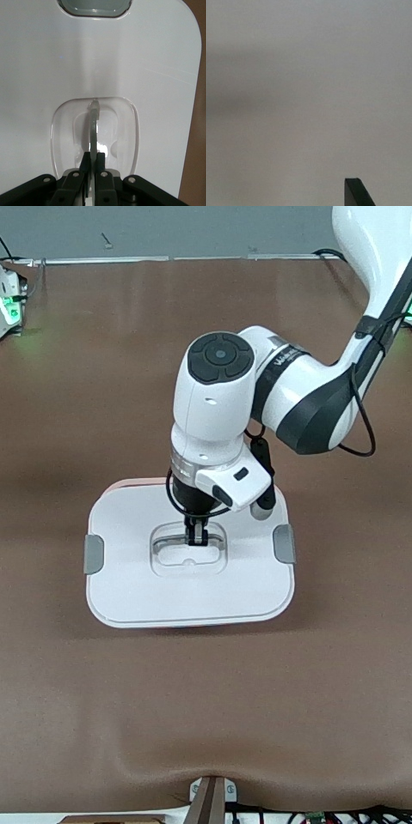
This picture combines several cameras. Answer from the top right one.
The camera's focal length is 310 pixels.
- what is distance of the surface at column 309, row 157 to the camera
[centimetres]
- 69.4 centimetres
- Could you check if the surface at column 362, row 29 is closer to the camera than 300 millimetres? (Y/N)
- N
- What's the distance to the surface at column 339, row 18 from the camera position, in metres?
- 0.603 metres
